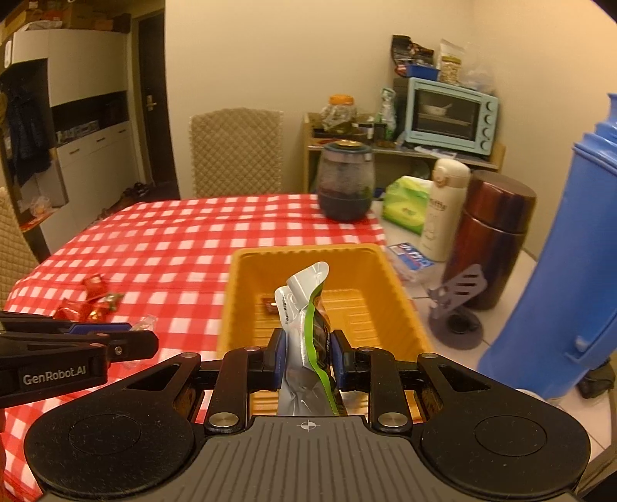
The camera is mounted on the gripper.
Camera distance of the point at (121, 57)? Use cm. around 195.8 cm
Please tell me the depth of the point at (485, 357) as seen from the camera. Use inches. around 11.9 in
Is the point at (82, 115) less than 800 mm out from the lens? no
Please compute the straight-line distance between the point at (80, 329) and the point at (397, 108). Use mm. around 1371 mm
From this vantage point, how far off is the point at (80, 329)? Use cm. around 14.1 cm
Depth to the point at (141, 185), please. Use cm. around 279.3 cm
